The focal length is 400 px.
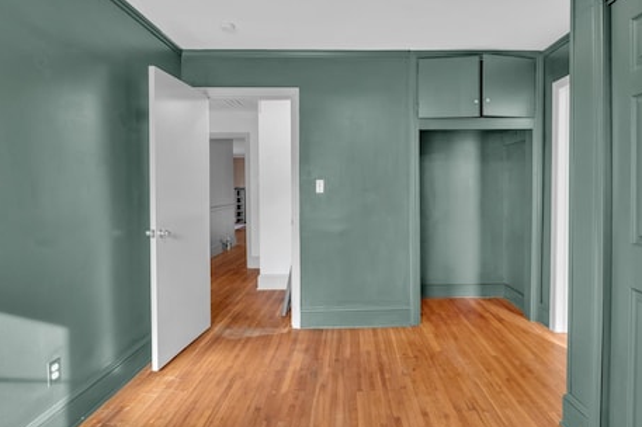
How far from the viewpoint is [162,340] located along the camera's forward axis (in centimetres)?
277

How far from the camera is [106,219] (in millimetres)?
2455

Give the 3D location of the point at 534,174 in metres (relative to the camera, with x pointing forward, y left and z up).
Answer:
(3.32, -1.89, 0.34)

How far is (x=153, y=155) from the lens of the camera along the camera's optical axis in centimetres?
258

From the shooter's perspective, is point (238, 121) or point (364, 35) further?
point (238, 121)

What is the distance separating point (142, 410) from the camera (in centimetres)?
233

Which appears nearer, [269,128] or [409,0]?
[409,0]

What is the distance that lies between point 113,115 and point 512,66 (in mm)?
3065

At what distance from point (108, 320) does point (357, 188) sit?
79.0 inches

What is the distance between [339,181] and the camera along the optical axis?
3.44m

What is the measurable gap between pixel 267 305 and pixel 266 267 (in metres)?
0.76

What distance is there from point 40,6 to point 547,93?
3.50 m

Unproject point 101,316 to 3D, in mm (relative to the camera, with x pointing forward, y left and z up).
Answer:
(2432, 1237, -582)

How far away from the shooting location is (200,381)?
2635 millimetres

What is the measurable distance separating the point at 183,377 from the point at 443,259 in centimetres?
265

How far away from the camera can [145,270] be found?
115 inches

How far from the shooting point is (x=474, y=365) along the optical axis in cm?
265

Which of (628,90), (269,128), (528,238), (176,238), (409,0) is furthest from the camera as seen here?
(269,128)

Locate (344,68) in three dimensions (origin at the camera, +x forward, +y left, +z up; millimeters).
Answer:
(3354, -217, 1258)

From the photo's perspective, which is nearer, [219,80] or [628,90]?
[628,90]

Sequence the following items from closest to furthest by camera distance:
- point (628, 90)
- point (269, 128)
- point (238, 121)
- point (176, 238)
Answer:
point (628, 90) → point (176, 238) → point (269, 128) → point (238, 121)

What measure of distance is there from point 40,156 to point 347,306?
242 cm

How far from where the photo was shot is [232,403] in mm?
2356
